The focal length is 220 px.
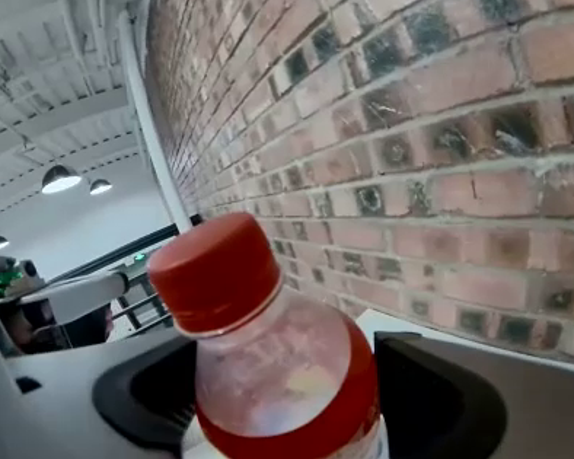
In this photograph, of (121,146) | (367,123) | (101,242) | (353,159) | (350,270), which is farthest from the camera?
(101,242)

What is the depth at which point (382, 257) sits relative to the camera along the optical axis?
34.2cm

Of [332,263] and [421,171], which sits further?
[332,263]

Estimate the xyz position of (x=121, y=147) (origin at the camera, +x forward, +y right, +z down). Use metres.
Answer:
(4.072, -3.699, -1.789)

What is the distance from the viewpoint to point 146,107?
3.630ft

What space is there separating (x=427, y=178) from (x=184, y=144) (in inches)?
49.45

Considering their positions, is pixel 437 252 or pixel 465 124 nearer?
pixel 465 124

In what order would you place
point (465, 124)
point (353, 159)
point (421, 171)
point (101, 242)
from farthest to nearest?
point (101, 242)
point (353, 159)
point (421, 171)
point (465, 124)

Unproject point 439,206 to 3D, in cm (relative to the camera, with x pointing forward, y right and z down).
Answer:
(23.3, 18.4, -2.7)

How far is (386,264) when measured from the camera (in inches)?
13.34

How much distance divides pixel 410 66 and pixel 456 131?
89mm

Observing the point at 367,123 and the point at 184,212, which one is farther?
the point at 184,212

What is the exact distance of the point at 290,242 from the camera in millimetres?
576

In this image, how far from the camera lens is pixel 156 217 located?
5.390 meters

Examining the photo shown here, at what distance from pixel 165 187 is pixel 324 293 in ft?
3.799

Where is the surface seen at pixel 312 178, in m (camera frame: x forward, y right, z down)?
(0.402, 0.048, -0.095)

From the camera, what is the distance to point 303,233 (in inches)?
19.98

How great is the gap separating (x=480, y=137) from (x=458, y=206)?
80 millimetres

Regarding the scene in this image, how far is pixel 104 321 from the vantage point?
0.629 feet

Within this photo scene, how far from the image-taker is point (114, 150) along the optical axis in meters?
3.991

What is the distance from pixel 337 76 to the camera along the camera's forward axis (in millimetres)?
268

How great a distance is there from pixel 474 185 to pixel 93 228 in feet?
21.536

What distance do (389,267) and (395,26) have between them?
13.17 inches
